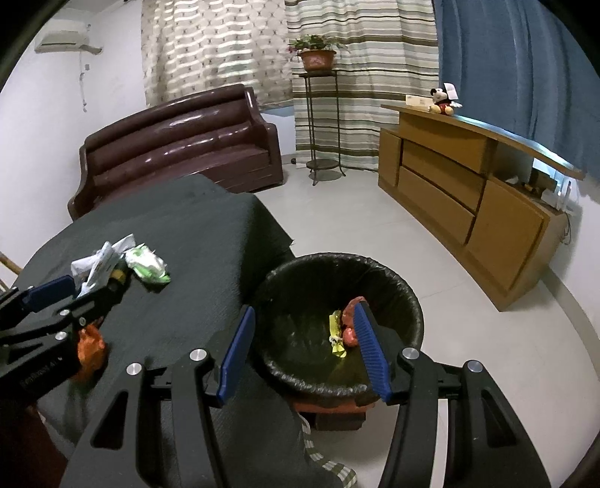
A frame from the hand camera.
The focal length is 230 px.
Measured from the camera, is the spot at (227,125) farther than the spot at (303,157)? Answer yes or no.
No.

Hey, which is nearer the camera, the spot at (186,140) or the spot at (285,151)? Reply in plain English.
Between the spot at (186,140) and the spot at (285,151), the one closer to the camera is the spot at (186,140).

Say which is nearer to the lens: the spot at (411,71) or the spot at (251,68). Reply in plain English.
Of the spot at (411,71) and the spot at (251,68), the shallower in depth is the spot at (411,71).

